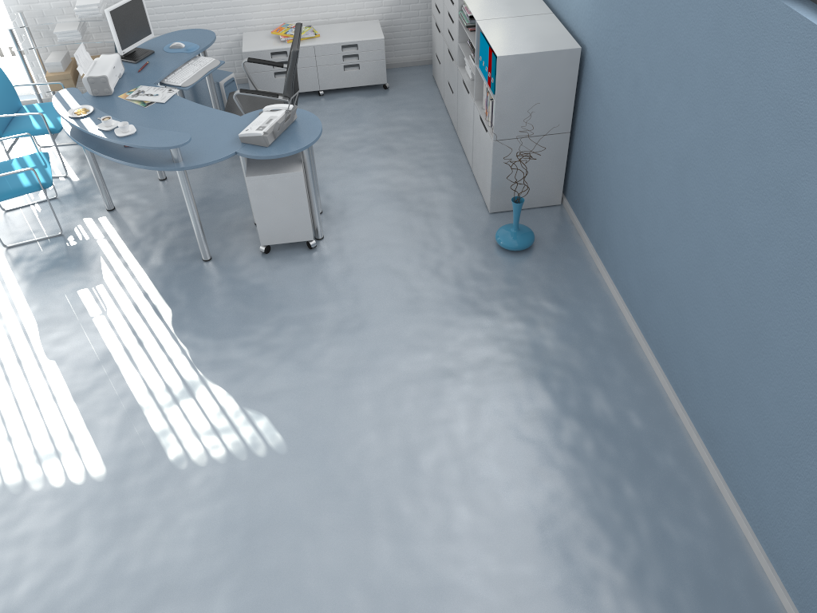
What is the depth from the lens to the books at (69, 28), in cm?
593.7
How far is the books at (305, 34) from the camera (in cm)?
623.2
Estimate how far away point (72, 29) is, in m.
5.949
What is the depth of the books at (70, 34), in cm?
597.3
